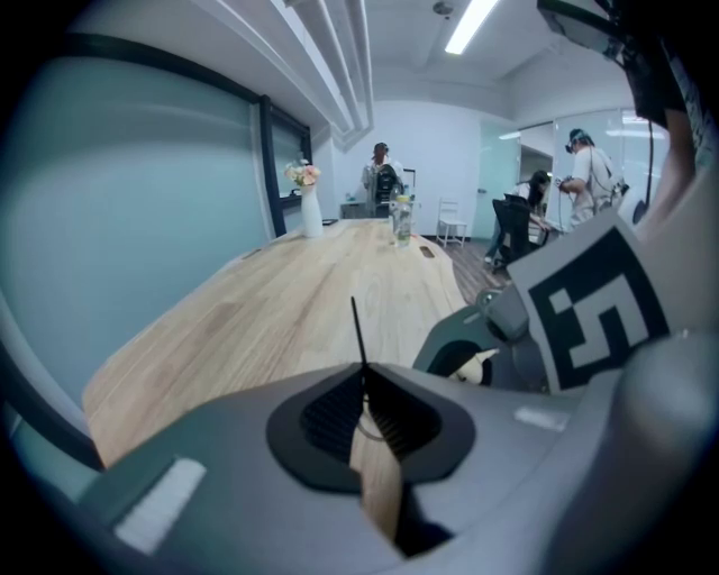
the point at (446,170) observed depth (inches): 102.8
the point at (379,139) distance from the point at (270,295) (inches): 131.5
the bottle near (400,219) z-depth (inches): 22.4
deeper object, the long table near (303,303) vs the point at (317,254): point at (317,254)
measured distance the long table near (303,303) to the bottle near (400,219) (inches): 17.3
3D dist the point at (510,210) to the point at (372,155) (inches): 93.5
